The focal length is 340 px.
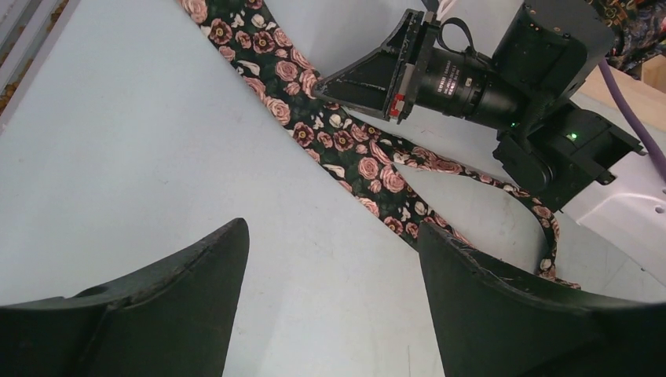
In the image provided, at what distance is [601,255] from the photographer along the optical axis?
0.445 meters

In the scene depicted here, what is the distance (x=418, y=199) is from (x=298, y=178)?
137 millimetres

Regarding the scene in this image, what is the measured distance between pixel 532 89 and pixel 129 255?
37.0cm

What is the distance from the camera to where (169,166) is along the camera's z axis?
313mm

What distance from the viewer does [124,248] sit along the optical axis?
0.962 ft

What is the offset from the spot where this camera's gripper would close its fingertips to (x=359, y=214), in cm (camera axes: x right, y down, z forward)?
(2.8, 0.8, 20.9)

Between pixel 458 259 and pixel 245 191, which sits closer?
pixel 458 259

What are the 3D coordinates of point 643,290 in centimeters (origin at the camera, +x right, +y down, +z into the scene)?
(42.0, 13.7, 45.6)

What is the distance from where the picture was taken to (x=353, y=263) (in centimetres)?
34.9

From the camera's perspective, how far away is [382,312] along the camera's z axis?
1.149ft

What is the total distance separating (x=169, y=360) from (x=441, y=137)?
37.6 centimetres

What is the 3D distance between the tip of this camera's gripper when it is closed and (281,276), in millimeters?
196

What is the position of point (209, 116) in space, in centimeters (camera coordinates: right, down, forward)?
(-12.3, -7.1, 33.0)

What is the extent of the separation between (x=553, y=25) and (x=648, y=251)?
186 mm

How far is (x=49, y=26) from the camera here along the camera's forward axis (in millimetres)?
303

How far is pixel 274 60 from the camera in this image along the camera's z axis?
1.144ft

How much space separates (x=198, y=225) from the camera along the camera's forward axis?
0.313 meters

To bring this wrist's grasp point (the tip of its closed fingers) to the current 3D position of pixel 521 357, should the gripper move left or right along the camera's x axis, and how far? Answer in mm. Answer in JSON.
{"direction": "right", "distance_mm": 40}

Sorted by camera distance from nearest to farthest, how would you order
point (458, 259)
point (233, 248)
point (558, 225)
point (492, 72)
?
point (458, 259), point (233, 248), point (492, 72), point (558, 225)

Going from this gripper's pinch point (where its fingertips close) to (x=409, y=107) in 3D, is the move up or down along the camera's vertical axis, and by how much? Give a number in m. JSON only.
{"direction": "up", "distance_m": 0.092}

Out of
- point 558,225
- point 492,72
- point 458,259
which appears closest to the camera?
point 458,259

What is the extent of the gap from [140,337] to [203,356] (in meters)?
0.038

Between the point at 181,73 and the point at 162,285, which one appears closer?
the point at 162,285

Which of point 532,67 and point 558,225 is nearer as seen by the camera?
point 532,67

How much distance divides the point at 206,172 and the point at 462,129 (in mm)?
297

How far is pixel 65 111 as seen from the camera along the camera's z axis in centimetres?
29.6

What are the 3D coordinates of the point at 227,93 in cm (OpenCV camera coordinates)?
(-10.8, -9.6, 33.8)
